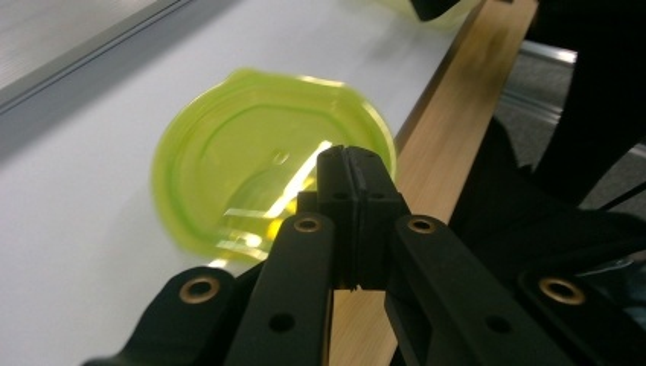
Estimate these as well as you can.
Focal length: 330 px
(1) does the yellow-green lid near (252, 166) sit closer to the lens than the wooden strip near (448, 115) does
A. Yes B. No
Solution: A. Yes
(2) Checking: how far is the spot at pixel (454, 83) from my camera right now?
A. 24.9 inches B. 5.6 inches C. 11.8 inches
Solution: C. 11.8 inches
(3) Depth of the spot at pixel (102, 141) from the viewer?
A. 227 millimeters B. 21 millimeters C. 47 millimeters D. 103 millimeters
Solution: A. 227 millimeters
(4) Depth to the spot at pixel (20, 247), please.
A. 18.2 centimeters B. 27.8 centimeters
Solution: A. 18.2 centimeters
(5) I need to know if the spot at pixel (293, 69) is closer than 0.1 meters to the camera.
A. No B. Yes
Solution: A. No
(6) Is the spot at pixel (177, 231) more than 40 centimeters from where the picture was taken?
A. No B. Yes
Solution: A. No
